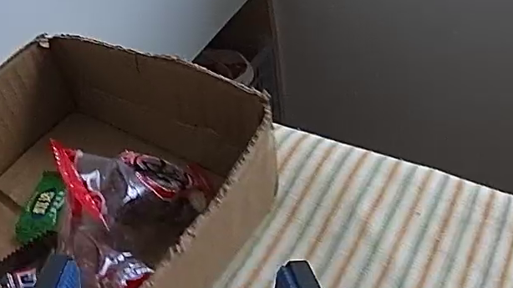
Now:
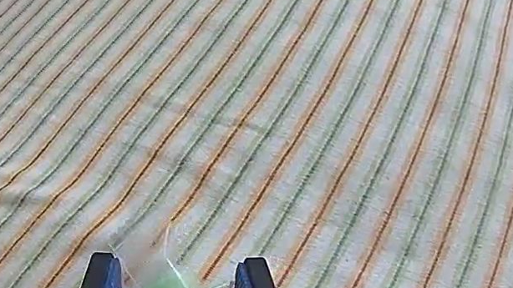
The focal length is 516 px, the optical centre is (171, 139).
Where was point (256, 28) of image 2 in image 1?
out of view
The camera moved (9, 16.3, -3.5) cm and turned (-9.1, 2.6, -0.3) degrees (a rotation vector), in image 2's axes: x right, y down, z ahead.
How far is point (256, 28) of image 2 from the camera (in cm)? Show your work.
In image 1: out of view, so can't triangulate
Estimated depth ≈ 19.1 cm
